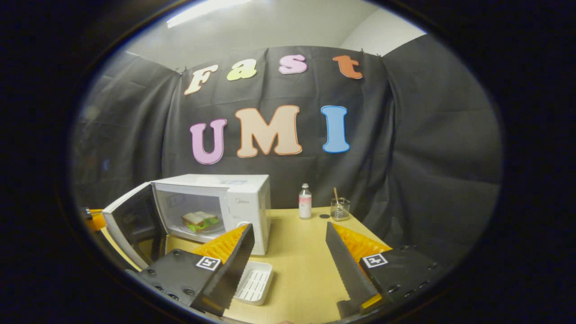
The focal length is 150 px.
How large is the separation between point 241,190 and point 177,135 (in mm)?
907

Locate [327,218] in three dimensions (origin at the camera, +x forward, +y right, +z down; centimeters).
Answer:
(62.6, 18.4, 28.9)

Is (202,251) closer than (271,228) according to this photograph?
Yes

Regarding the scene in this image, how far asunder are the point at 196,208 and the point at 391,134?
1.151m

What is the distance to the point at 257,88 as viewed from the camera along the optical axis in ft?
2.479

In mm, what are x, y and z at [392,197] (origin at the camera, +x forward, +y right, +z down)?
(750, 683, 242)

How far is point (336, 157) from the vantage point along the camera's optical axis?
76.6 centimetres

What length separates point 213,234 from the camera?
0.396 m

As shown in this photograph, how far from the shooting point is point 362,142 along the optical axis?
743 mm

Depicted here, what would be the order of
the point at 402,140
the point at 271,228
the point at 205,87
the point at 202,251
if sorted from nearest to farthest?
1. the point at 202,251
2. the point at 271,228
3. the point at 402,140
4. the point at 205,87

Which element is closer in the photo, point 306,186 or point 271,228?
point 271,228

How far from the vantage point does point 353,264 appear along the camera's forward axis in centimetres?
6.7

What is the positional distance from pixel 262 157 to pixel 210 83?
77.6 centimetres

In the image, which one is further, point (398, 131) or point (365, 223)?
point (365, 223)

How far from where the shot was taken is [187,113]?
79.1cm

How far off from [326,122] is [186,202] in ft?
2.774

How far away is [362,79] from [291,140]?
0.705 m

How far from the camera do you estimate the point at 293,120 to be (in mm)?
749

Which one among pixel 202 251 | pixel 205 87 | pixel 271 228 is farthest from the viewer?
pixel 205 87

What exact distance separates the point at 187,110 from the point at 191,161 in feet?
1.446

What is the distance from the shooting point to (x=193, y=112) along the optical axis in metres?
0.789

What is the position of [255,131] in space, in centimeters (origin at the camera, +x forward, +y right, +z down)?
(75.9, -18.7, -21.5)

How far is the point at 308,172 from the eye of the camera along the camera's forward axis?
774mm
